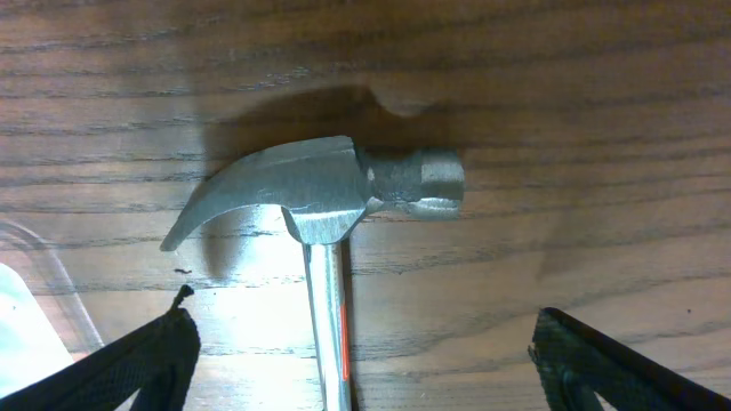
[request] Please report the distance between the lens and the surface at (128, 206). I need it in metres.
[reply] Estimated at 0.094 metres.
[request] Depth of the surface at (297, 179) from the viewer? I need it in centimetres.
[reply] Somewhere near 7.6 centimetres.
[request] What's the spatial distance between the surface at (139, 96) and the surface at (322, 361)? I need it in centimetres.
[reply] My estimate is 8.8 centimetres.
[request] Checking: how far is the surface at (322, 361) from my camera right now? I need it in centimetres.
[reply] About 11.5 centimetres.
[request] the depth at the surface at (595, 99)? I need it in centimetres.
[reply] Estimated at 8.2 centimetres.
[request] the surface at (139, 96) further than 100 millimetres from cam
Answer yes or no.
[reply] no
